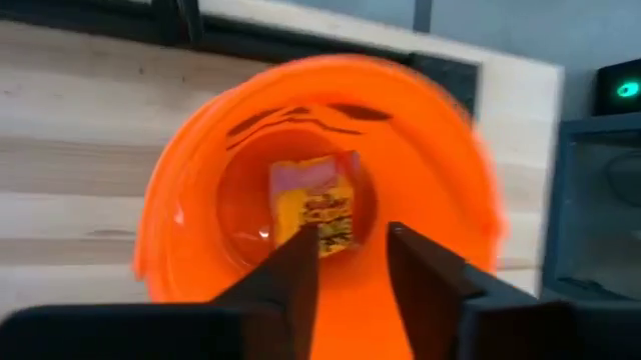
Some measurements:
Question: For alignment with the orange bucket at 397,104, how should the TCP move sideways and vertically in the tool frame in inches? Reply in plain English.
Answer: In the plane normal to the approach direction, the tool must move to align with the orange bucket at 397,104 by 0.8 in right and 1.4 in up.

Question: Would a 4.9 in advance of the TCP along its approach vector fall short of the orange bucket at 397,104? Return a boolean.
Answer: false

